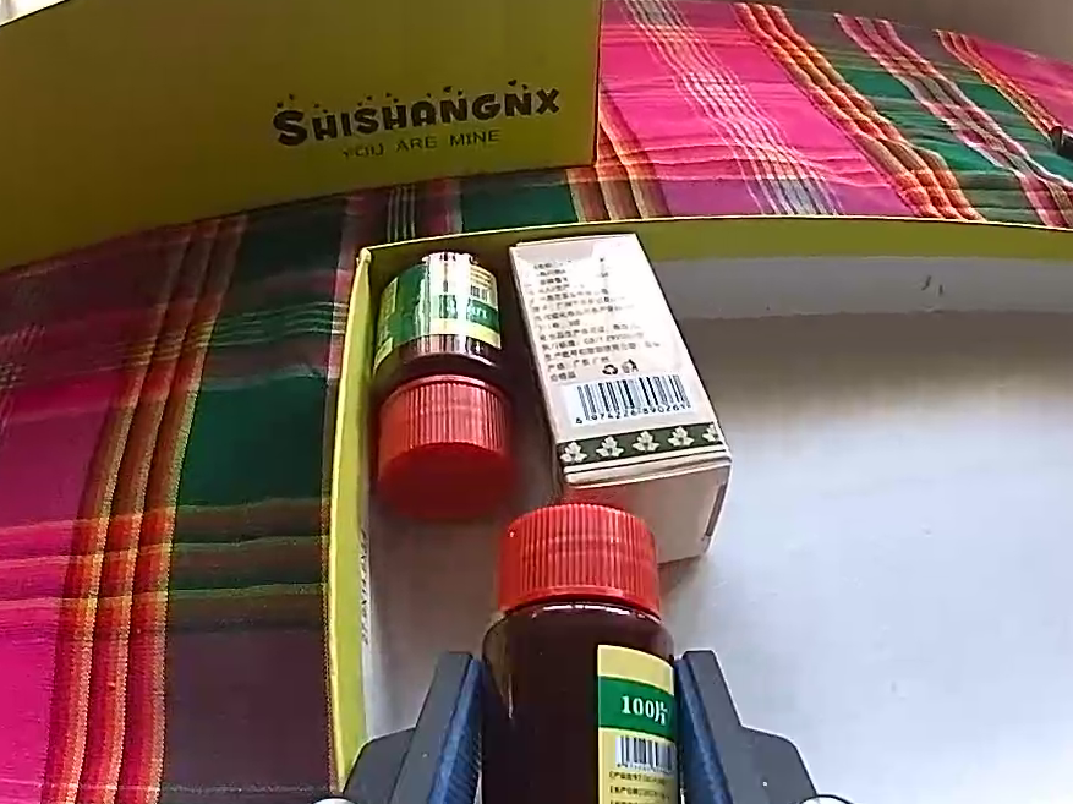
[request] If the robot picked up the taller yellow box at (386, 28), which way would it have to carry it in the image to reach the plaid cloth at (51, 635), down or up?
[reply] down
[request] Horizontally in the image, is the brown pill bottle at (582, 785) on the left or the right of the taller yellow box at (386, 28)?
[reply] right
[request] Direction check: does moving the white carton at (636, 437) to the plaid cloth at (51, 635) mean going left or right in the image?
[reply] left
[request] Looking at the gripper camera image, is the white carton at (636, 437) narrower than 5 centimetres?
[reply] Yes
